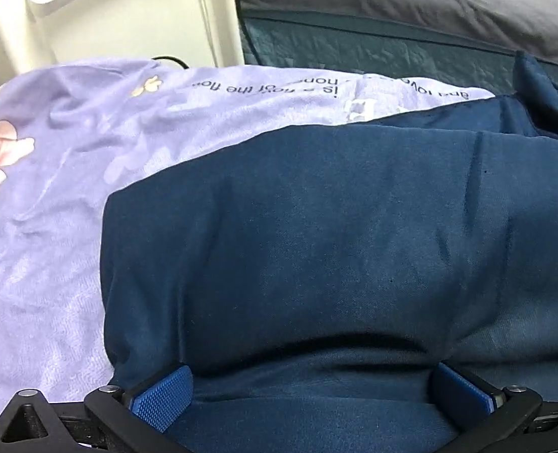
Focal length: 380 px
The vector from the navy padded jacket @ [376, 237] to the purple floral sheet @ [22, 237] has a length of 23cm.
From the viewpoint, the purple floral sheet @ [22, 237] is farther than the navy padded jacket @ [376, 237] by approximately 10cm.
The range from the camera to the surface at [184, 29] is 45cm.
